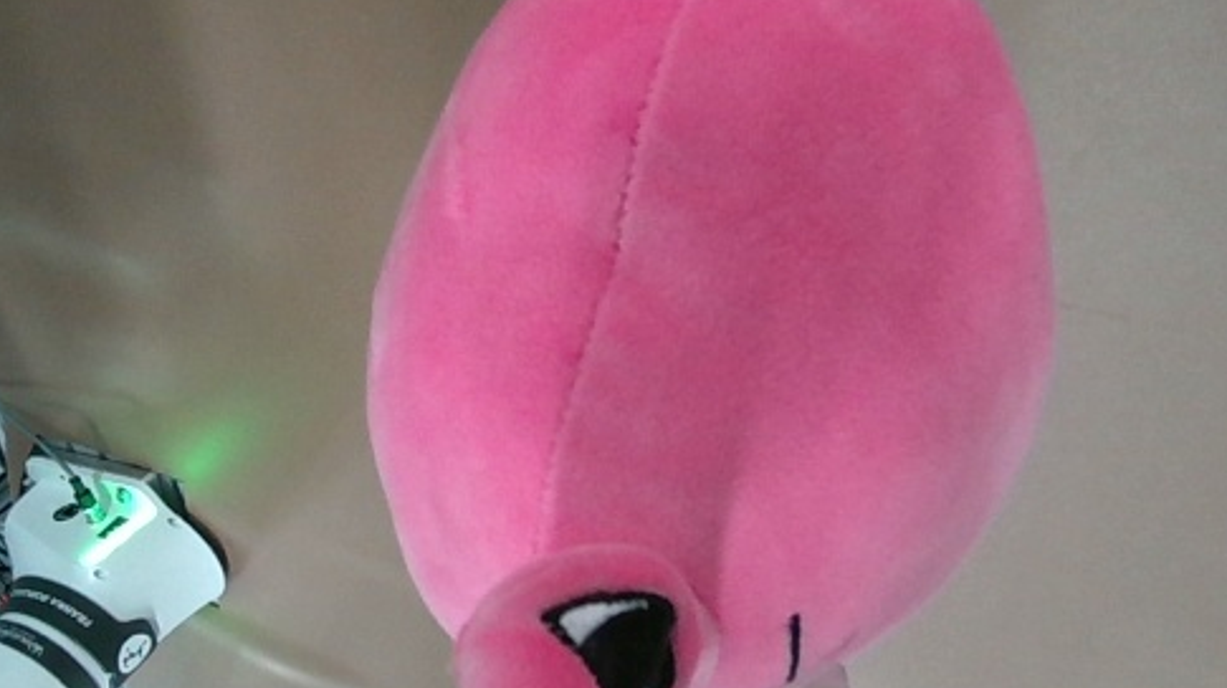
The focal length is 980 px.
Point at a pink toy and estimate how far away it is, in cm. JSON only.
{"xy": [714, 317], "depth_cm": 15.7}
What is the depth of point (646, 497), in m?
0.15
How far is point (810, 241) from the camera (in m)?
0.16
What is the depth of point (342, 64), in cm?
53.1
